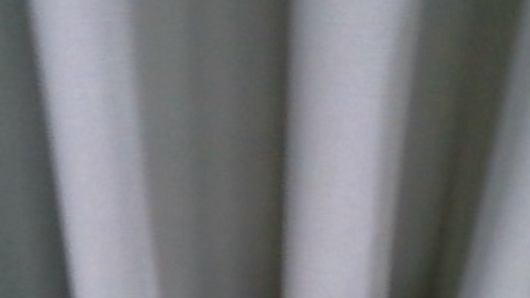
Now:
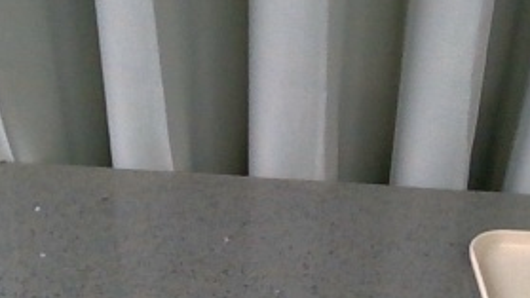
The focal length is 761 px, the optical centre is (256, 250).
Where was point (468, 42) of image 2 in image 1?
[360, 259]
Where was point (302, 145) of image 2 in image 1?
out of view
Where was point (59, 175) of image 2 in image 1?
out of view
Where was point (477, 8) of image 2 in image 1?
[371, 215]
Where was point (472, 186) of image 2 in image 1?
out of view
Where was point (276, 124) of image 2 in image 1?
out of view
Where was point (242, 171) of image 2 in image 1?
out of view
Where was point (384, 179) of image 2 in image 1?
out of view
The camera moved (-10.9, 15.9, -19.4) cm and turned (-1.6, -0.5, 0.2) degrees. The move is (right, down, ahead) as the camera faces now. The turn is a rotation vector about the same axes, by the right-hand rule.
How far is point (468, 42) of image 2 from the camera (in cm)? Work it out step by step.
Same point in image 1: (360, 259)
Lens distortion: small
With the camera's turn undone = (360, 259) rotated by (1.6, 0.5, -0.2) degrees = (367, 237)
Parallax in y = 237 - 42 = 195 px
Pixels from centre = 237 - 250 = -13 px
Depth = (focal length * move down - pixels from centre * move ahead) / parallax = (761 * 15.9 - (-13) * (-19.4)) / 195 = (12099.9 - 252.2) / 195 = 11847.7 / 195 = 60.8 cm
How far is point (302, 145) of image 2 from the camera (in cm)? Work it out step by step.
Same point in image 1: out of view, so can't triangulate
Depth by eye ~ 67.6 cm
